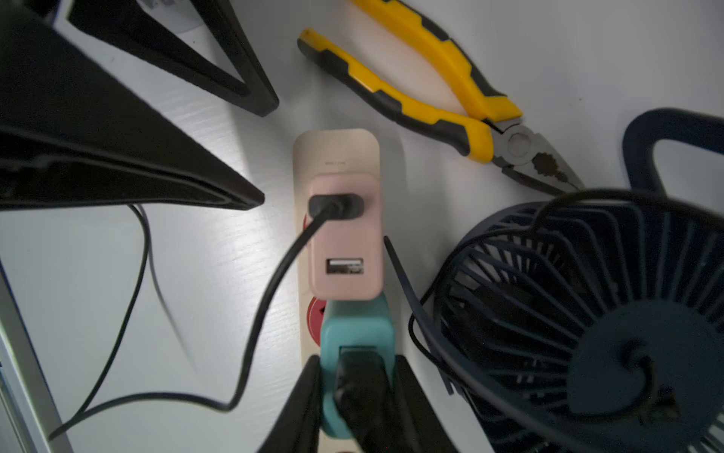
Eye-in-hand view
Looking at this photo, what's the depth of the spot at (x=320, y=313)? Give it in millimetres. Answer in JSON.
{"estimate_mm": 134}
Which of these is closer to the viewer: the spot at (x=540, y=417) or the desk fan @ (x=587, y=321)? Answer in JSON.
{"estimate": "spot at (x=540, y=417)"}
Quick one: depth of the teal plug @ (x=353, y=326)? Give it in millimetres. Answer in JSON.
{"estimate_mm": 83}
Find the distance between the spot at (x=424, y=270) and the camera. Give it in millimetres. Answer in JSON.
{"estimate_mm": 161}
